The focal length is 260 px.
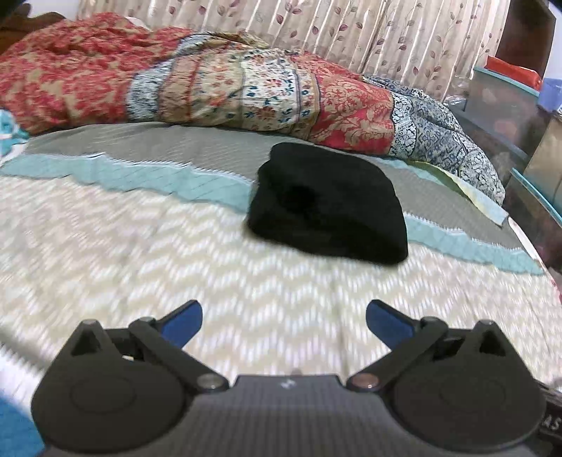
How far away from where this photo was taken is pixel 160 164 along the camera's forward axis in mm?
377

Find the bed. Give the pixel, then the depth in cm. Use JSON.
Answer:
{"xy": [141, 253], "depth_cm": 24.5}

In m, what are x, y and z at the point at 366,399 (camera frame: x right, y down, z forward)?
(0.018, 0.037, 0.051)

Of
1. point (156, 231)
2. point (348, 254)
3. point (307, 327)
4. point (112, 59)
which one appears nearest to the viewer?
point (307, 327)

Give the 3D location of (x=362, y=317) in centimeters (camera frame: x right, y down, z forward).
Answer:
(8.0, 8.3, 26.0)

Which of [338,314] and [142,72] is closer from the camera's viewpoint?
[338,314]

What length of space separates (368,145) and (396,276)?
1.275ft

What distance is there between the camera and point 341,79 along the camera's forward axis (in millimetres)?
544

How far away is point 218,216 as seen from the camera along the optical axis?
1.056 feet

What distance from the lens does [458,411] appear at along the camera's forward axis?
0.132 feet

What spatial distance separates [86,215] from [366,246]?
1.179 ft

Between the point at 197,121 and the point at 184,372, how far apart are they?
54.7cm

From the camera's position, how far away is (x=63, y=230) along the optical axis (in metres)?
0.225

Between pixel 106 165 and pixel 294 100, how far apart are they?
0.395 metres

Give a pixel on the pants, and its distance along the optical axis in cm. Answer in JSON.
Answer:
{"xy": [328, 207], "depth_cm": 30.3}

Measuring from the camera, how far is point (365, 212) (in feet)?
1.035

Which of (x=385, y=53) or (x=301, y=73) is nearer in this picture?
(x=301, y=73)

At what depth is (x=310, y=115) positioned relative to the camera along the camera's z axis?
0.521m

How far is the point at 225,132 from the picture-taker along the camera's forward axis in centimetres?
51.3
